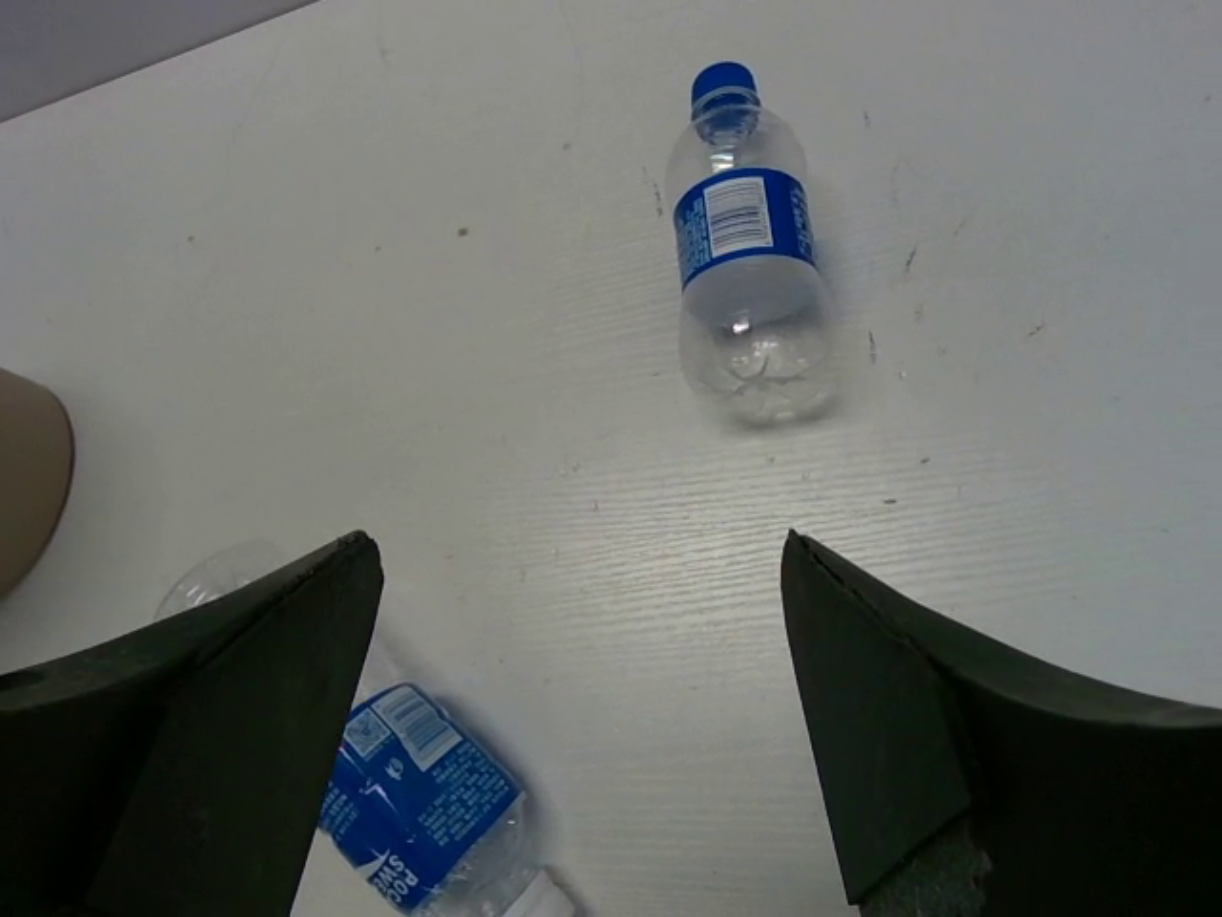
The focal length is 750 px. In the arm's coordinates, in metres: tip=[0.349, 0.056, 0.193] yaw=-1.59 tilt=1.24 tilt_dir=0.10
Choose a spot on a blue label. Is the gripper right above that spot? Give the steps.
Blue label: at (417, 791)
Going straight down, the gripper lands at: (739, 644)
Error right in the image ≈ -0.115 m
Error up in the image ≈ -0.056 m
Image right, in the arm's axes = (cos(yaw), sin(yaw)) = (cos(-1.59), sin(-1.59)) = (-0.019, -1.000)
Image up, in the arm's axes = (-sin(yaw), cos(yaw)) = (1.000, -0.019)
Move = error right * image right + error up * image up = -0.115 * (-0.019, -1.000) + (-0.056) * (1.000, -0.019) = (-0.054, 0.116) m
New position = tip + move = (0.349, 0.056) + (-0.054, 0.116) = (0.295, 0.172) m
Distance to move = sqrt((-0.054)^2 + 0.116^2) = 0.128 m
Lined up (within 0.02 m)? 0.128 >= 0.02, so no
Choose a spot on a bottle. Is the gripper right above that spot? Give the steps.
Bottle: at (757, 304)
Going straight down, the gripper lands at: (739, 644)
Error right in the image ≈ 0.020 m
Error up in the image ≈ 0.133 m
Image right, in the arm's axes = (cos(yaw), sin(yaw)) = (cos(-1.59), sin(-1.59)) = (-0.019, -1.000)
Image up, in the arm's axes = (-sin(yaw), cos(yaw)) = (1.000, -0.019)
Move = error right * image right + error up * image up = 0.020 * (-0.019, -1.000) + 0.133 * (1.000, -0.019) = (0.133, -0.023) m
New position = tip + move = (0.349, 0.056) + (0.133, -0.023) = (0.482, 0.033) m
Distance to move = sqrt(0.133^2 + (-0.023)^2) = 0.135 m
Lined up (within 0.02 m)? 0.135 >= 0.02, so no
